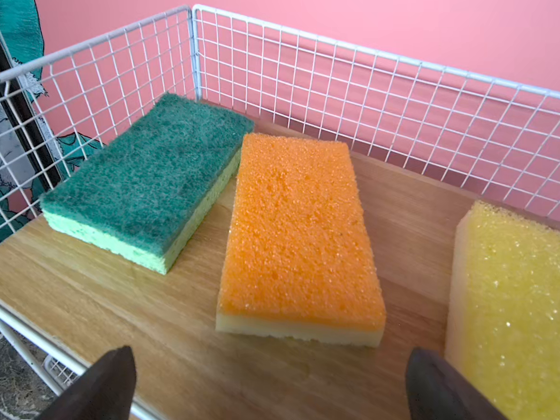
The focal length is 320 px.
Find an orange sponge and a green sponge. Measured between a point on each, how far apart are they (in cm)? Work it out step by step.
Orange sponge: pixel (298, 230), depth ≈ 15.2 cm
Green sponge: pixel (145, 181), depth ≈ 16.9 cm
Difference across the image ≈ 8.2 cm
Depth difference = 16.9 - 15.2 = 1.7 cm
Straight-line distance = √(difference across the image² + depth difference²) = √(8.2² + 1.7²) = 8.4 cm
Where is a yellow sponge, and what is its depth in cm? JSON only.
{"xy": [555, 334], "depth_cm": 12.3}
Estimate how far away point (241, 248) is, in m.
0.141
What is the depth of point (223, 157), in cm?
18.9
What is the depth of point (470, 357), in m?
0.116
